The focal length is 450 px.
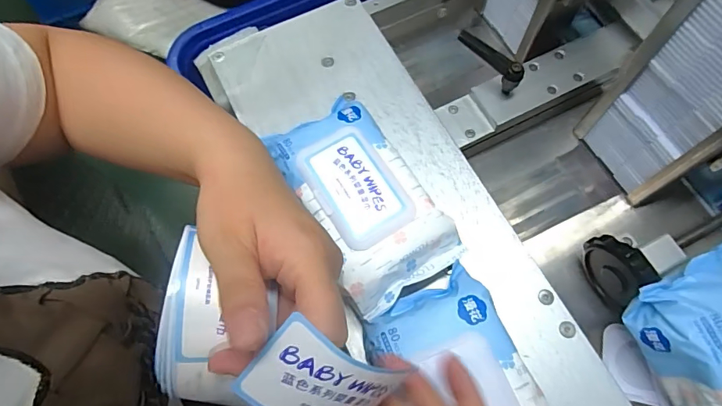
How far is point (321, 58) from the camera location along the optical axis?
18.75 inches

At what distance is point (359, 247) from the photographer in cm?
33.6

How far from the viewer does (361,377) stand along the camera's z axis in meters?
0.19

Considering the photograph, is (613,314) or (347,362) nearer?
(347,362)

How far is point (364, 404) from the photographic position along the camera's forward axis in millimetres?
209

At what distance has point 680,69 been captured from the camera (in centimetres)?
34.6

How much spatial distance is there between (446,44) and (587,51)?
0.15 m

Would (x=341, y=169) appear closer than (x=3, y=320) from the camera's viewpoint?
No

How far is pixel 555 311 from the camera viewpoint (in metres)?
0.38

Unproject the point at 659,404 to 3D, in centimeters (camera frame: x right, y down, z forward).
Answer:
(25.4, 17.2, 38.2)

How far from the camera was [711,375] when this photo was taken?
30.3 cm

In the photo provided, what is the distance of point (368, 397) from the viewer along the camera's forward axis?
207 millimetres

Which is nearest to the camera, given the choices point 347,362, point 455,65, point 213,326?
point 347,362

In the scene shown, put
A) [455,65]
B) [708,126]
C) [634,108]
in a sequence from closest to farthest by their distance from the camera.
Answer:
[708,126]
[634,108]
[455,65]

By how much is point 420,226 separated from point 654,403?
0.851ft

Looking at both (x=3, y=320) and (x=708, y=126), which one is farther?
(x=708, y=126)

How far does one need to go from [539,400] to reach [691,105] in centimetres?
25.4

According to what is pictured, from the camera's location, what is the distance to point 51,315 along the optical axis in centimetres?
20.4

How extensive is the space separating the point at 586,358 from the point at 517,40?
34.4 centimetres

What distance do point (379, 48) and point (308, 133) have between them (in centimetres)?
15.9

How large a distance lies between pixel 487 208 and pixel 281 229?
25.4 centimetres

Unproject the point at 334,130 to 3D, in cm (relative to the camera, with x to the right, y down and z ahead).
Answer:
(-2.2, -6.0, 37.2)

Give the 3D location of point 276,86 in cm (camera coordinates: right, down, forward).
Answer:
(-8.9, -12.2, 46.8)
